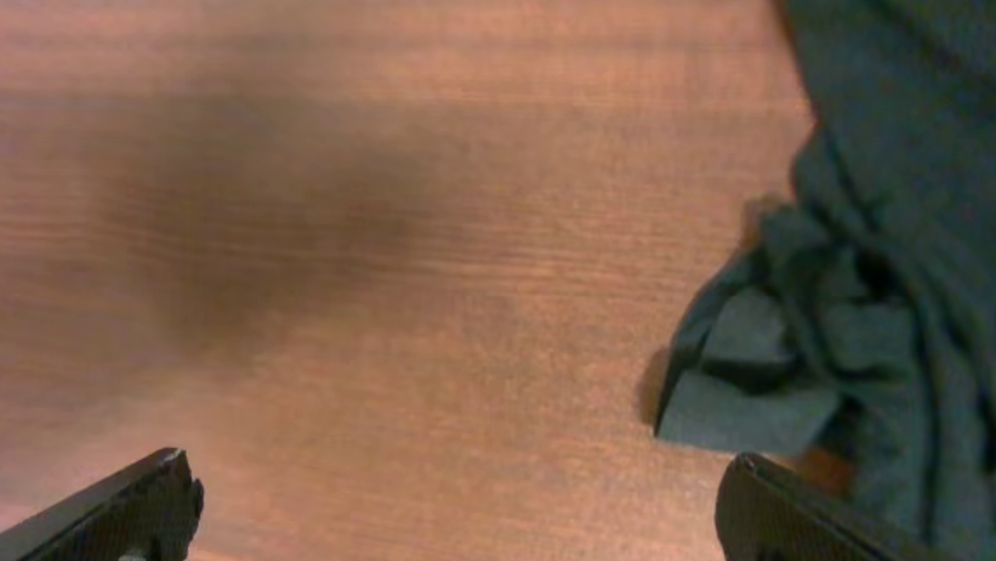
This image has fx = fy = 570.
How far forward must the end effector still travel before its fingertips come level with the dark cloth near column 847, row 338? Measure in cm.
In the pointing direction, the distance still to close between the jaws and the dark cloth is 11.4 cm.

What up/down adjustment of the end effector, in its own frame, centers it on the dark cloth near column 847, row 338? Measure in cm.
The up/down move of the end effector in its own frame that lines it up with the dark cloth near column 847, row 338 is 4.1 cm down.

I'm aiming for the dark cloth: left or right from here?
For alignment with the dark cloth, the direction of travel is right.

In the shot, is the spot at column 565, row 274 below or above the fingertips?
The spot at column 565, row 274 appears above the fingertips in the shot.

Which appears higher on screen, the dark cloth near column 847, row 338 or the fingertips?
In the photo, the dark cloth near column 847, row 338 appears higher than the fingertips.

